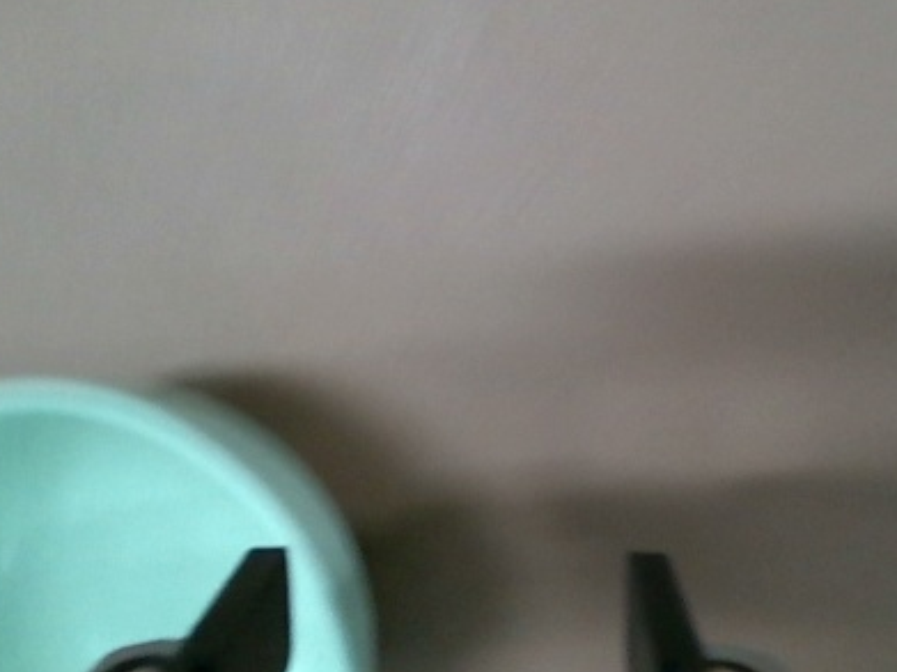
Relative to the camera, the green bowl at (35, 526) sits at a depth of 24.2cm.
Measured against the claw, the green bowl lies left.
